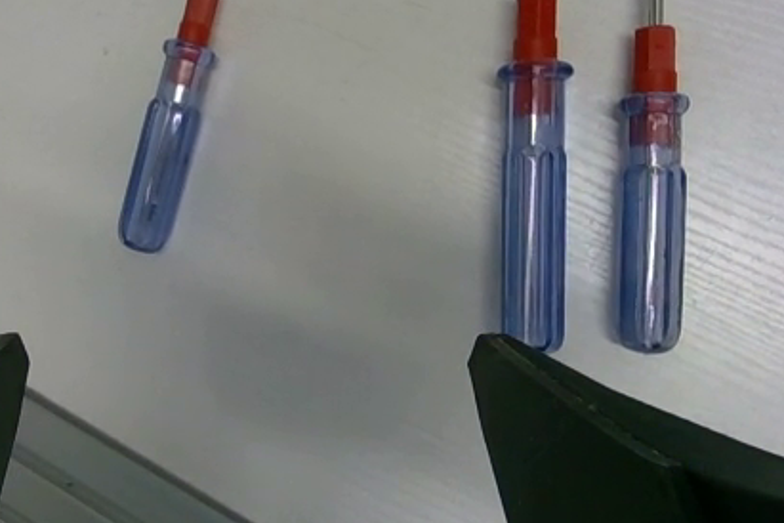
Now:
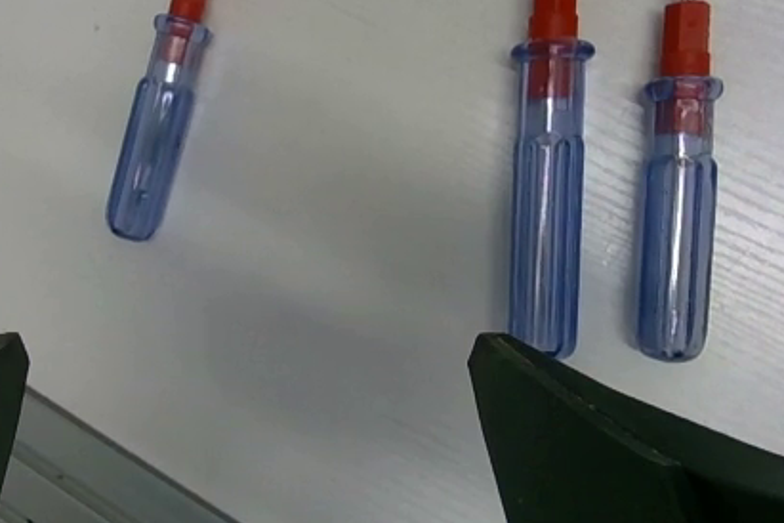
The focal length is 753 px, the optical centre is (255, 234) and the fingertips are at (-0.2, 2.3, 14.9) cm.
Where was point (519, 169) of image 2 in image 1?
[507, 179]
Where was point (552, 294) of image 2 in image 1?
[540, 295]
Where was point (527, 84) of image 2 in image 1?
[513, 102]
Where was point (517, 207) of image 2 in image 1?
[506, 214]
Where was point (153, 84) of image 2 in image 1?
[163, 105]
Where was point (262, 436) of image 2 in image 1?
[267, 437]
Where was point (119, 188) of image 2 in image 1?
[131, 202]
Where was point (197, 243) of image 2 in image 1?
[205, 255]
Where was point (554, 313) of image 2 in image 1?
[542, 312]
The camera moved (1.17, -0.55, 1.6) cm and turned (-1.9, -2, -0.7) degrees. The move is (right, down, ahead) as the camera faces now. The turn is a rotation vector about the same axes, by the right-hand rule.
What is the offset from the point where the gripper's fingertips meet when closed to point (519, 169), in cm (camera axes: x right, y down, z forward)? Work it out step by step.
Same point in image 1: (507, 179)
Lens distortion: small
Without the rotation = (507, 179) rotated by (1.9, 2, 0.7) degrees = (538, 156)
Shift in x = 538 - 519 = 19 px
Pixels from centre = 538 - 255 = 283 px
Depth = (focal length * move right - pixels from centre * move ahead) / shift = (753 * 1.17 - 283 * 1.6) / 19 = (881.01 - 452.8) / 19 = 428.21 / 19 = 22.5 cm
Right of the camera = (x - centre x) * depth / focal length = (519 - 255) * 22.5 / 753 = 7.9 cm
Down from the camera = (y - centre y) * depth / focal length = (169 - 234) * 22.5 / 753 = -1.9 cm
Offset = (right, down, depth) - fingertips = (7.9, -1.9, 22.5) - (-0.2, 2.3, 14.9) = (8.1, -4.2, 7.6) cm
If I closed now, would that point be between the fingertips? no
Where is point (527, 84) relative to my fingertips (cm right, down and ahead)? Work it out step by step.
Same point in image 1: (513, 102)
Lens distortion: small
Without the rotation = (513, 102) rotated by (1.9, 2, 0.7) degrees = (546, 78)
Shift in x = 546 - 527 = 19 px
Pixels from centre = 546 - 255 = 291 px
Depth = (focal length * move right - pixels from centre * move ahead) / shift = (753 * 1.17 - 291 * 1.6) / 19 = (881.01 - 465.6) / 19 = 415.41 / 19 = 21.9 cm
Right of the camera = (x - centre x) * depth / focal length = (527 - 255) * 21.9 / 753 = 7.9 cm
Down from the camera = (y - centre y) * depth / focal length = (84 - 234) * 21.9 / 753 = -4.4 cm
Offset = (right, down, depth) - fingertips = (7.9, -4.4, 21.9) - (-0.2, 2.3, 14.9) = (8.1, -6.7, 7.0) cm
If I closed now, would that point be between the fingertips? no
